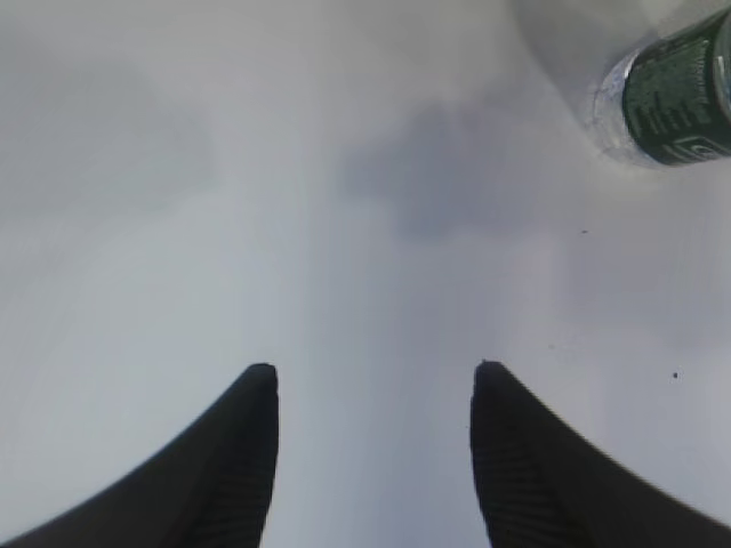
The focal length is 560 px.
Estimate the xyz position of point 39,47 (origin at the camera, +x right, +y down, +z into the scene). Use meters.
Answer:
(-0.143, -0.091, 0.248)

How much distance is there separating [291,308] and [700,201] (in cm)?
22.3

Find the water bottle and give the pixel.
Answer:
[674, 96]

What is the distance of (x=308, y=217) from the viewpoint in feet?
0.89

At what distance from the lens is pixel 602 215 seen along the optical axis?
0.963 feet

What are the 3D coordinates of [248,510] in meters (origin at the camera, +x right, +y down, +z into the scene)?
(-0.020, 0.043, 0.096)

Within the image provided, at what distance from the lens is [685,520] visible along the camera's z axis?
2.61 inches

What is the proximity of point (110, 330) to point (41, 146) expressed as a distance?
0.285 feet

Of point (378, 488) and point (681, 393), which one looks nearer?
point (378, 488)

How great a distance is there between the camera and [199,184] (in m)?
0.26

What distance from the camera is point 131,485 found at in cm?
7.5

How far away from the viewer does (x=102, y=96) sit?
253 millimetres

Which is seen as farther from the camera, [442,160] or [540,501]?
[442,160]

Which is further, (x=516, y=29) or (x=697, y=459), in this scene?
(x=697, y=459)

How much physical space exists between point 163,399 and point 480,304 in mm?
159

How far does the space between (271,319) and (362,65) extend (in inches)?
5.10

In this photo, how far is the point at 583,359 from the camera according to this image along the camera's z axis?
0.970ft

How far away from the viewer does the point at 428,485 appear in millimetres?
285
